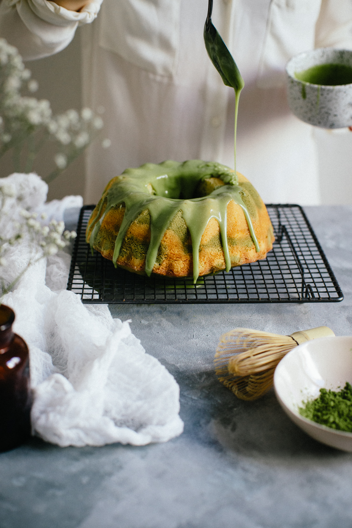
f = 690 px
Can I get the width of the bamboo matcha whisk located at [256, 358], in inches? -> 2.5 in
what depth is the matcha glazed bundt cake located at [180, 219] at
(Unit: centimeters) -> 75.9 cm
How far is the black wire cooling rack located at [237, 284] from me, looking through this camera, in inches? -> 31.6 in
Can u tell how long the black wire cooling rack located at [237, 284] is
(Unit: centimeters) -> 30.5 cm
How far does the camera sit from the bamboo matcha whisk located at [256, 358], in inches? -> 25.7 in
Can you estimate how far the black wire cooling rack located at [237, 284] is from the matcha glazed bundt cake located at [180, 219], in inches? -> 4.3 in
